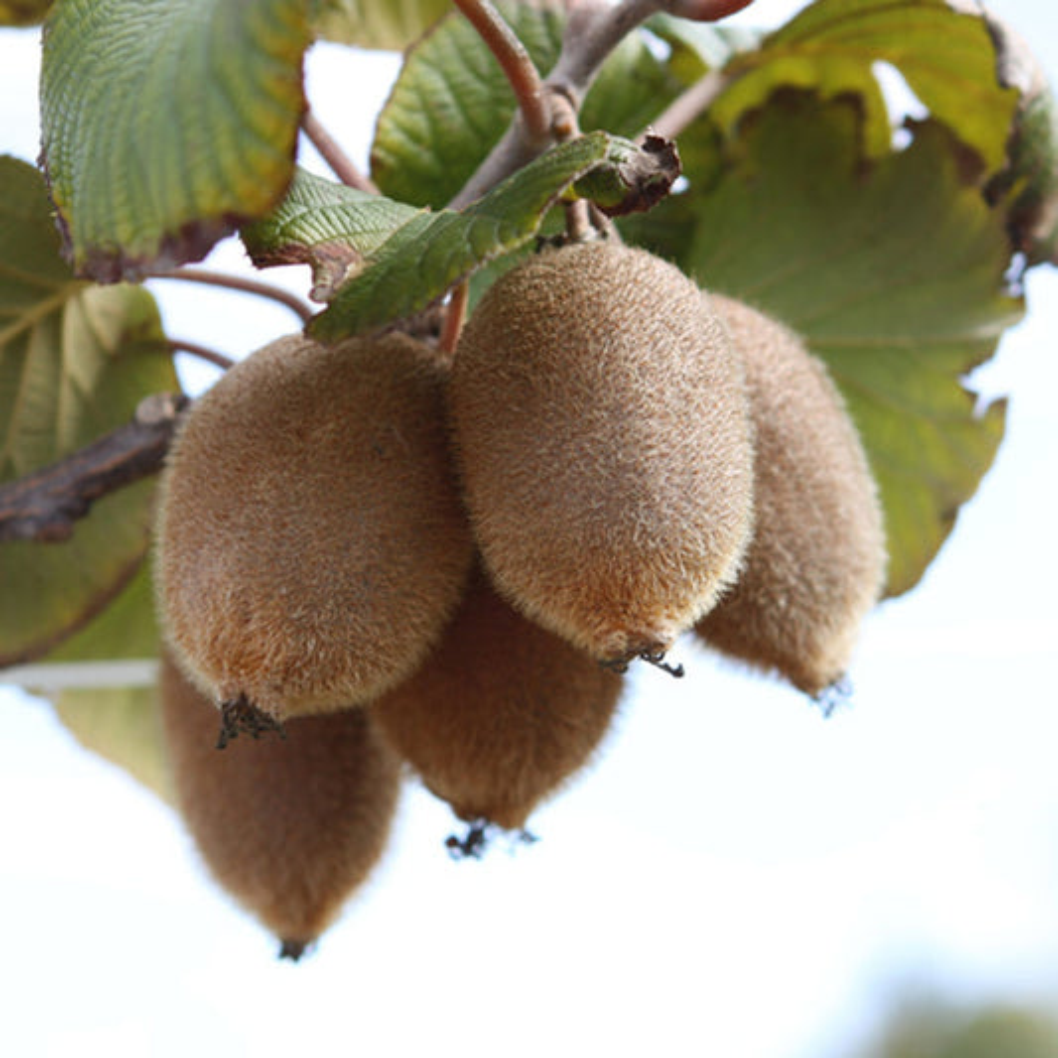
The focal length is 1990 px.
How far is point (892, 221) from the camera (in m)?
0.421
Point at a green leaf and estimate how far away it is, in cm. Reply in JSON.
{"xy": [874, 296], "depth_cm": 42.7}
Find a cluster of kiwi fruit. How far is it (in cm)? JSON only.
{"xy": [485, 560], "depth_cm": 30.1}
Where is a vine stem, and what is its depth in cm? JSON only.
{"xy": [241, 286], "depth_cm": 39.8}
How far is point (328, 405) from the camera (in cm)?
30.5
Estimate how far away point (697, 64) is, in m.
0.417
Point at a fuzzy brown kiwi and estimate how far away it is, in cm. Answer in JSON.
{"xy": [602, 445], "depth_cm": 28.6}
